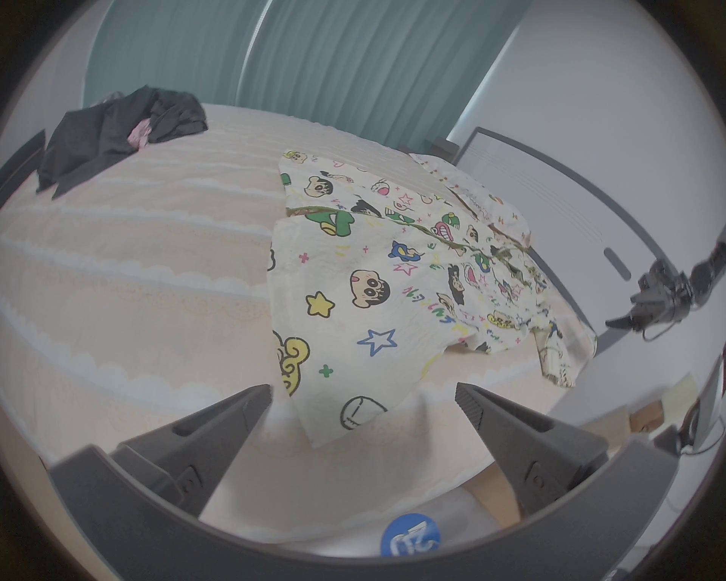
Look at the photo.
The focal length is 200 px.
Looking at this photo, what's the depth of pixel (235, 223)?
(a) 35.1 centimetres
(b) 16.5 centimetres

b

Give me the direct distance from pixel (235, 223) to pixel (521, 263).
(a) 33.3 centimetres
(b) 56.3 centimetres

b

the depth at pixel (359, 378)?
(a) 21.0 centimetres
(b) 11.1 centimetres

b

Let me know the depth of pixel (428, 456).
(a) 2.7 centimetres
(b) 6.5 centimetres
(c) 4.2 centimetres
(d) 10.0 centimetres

d

